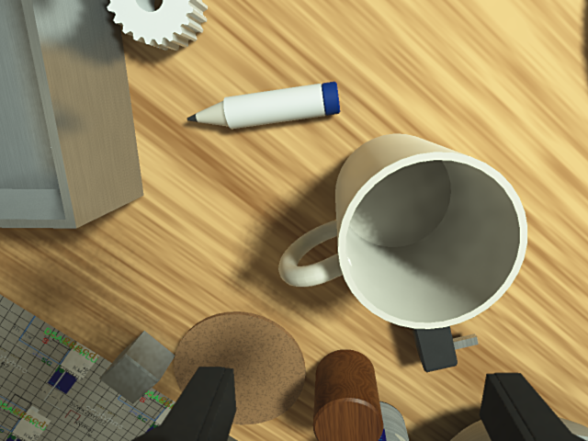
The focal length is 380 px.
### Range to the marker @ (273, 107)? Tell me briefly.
Close to 8.6 inches.

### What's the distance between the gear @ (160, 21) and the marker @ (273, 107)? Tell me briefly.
That's roughly 2.8 inches.

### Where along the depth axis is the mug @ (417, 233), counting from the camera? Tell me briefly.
Close to 9.7 inches.

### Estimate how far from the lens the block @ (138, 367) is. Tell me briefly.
About 10.5 inches from the camera.

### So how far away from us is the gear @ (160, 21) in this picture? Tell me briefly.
8.2 inches from the camera.

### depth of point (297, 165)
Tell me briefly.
It's 9.7 inches away.

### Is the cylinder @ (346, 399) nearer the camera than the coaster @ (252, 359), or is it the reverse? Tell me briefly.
The cylinder, I think.

